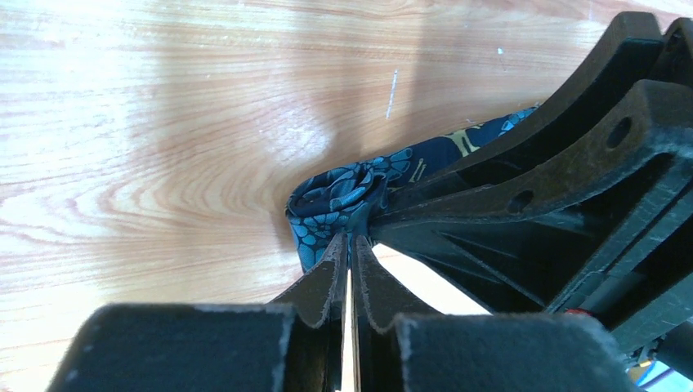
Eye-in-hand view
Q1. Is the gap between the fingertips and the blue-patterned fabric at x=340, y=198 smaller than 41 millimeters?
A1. Yes

